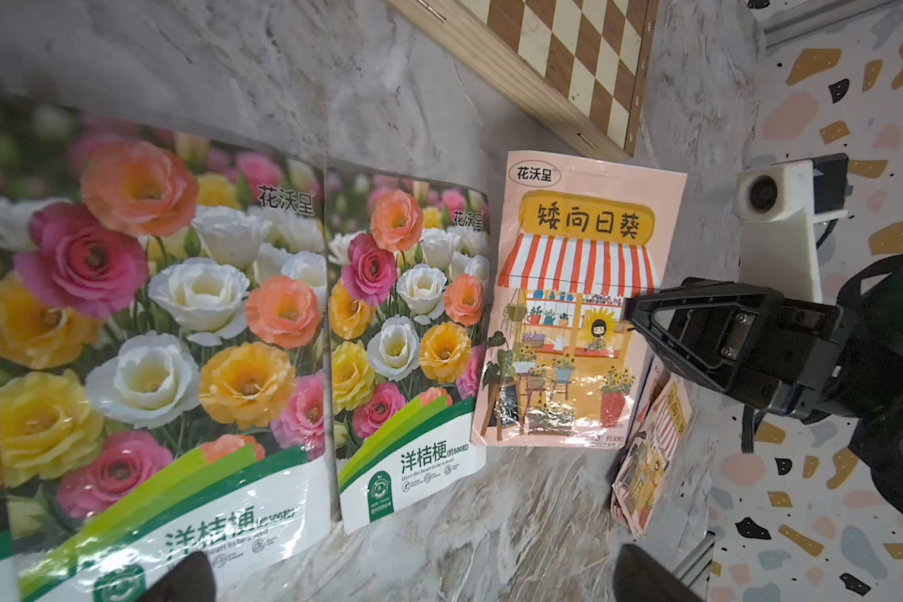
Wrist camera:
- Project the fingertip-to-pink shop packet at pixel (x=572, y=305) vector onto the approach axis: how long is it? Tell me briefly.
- Around 17.4 cm to go.
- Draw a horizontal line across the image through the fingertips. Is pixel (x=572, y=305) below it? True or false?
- False.
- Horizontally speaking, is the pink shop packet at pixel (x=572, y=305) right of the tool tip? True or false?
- True.
